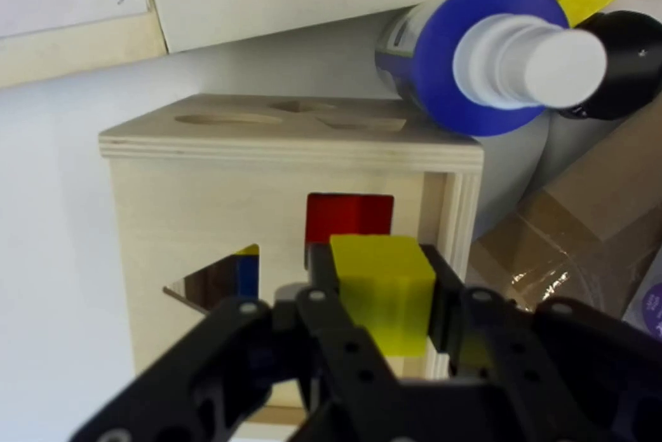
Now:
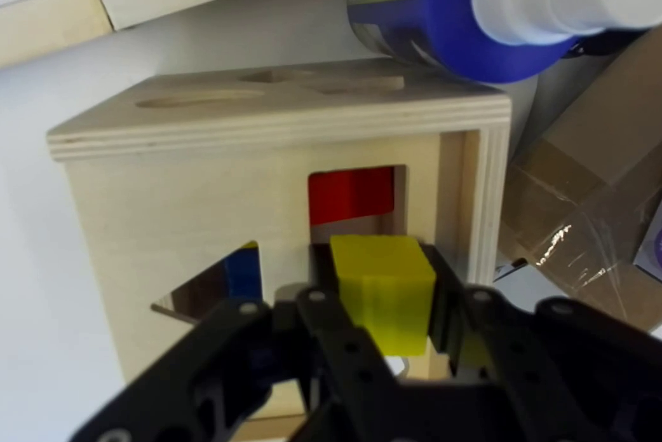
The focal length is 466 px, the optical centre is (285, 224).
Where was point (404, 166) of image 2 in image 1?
[391, 197]
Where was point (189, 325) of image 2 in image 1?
[197, 315]
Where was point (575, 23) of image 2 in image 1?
[516, 95]
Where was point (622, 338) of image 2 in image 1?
on the gripper
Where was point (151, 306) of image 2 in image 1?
[164, 289]
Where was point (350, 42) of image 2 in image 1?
[376, 83]
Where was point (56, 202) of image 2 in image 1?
[99, 194]
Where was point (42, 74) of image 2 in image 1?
[104, 82]
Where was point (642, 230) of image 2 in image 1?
[632, 288]
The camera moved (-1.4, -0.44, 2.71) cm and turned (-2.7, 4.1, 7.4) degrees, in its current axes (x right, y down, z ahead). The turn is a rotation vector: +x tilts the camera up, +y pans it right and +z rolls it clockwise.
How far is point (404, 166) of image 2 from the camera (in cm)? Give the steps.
Match in image 1: (391, 197)
Lens distortion: small
With the camera's turn undone = (391, 197) rotated by (2.7, -4.1, -7.4) degrees = (351, 164)
Shift in x = 351 − 404 = -53 px
Pixels from centre = 351 − 285 = 66 px
Depth = (focal length × move right − pixels from centre × move ahead) / shift = (466 × (-1.4) − 66 × 2.71) / (-53) = (-652.4 − 178.86) / (-53) = -831.26 / (-53) = 15.7 cm
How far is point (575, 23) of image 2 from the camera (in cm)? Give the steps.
Match in image 1: (516, 95)
Lens distortion: small
With the camera's turn undone = (516, 95) rotated by (2.7, -4.1, -7.4) degrees = (460, 49)
Shift in x = 460 − 575 = -115 px
Pixels from centre = 460 − 285 = 175 px
Depth = (focal length × move right − pixels from centre × move ahead) / shift = (466 × (-1.4) − 175 × 2.71) / (-115) = (-652.4 − 474.25) / (-115) = -1126.65 / (-115) = 9.8 cm
